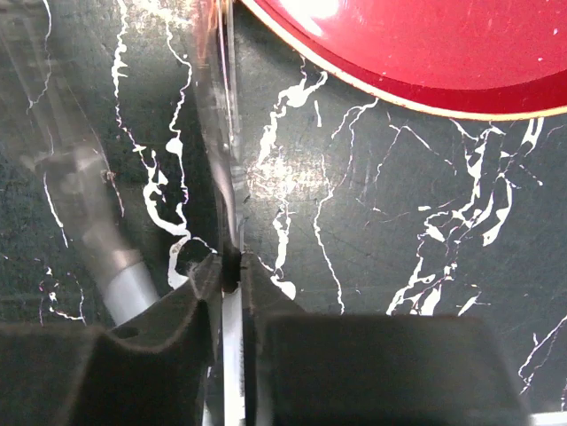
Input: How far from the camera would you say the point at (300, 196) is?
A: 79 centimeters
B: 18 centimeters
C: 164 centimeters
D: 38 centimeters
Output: B
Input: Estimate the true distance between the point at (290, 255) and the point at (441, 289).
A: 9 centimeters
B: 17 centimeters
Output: A
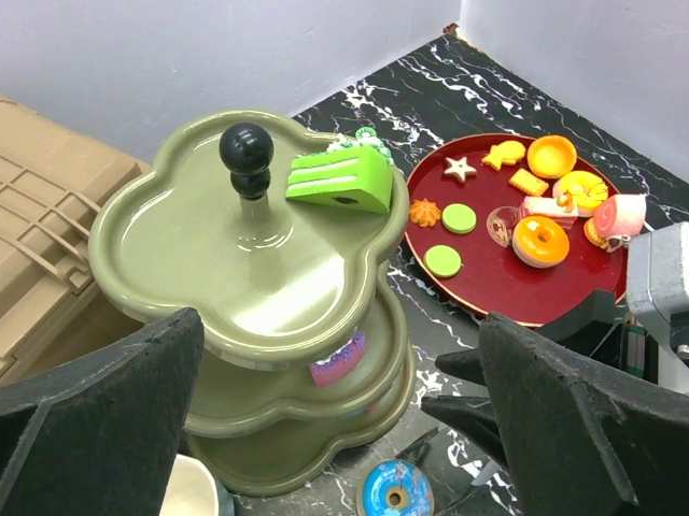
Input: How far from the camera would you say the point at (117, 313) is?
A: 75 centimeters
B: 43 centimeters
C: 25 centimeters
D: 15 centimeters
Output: B
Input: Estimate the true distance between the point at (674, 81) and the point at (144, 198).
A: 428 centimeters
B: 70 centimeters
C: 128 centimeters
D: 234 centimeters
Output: B
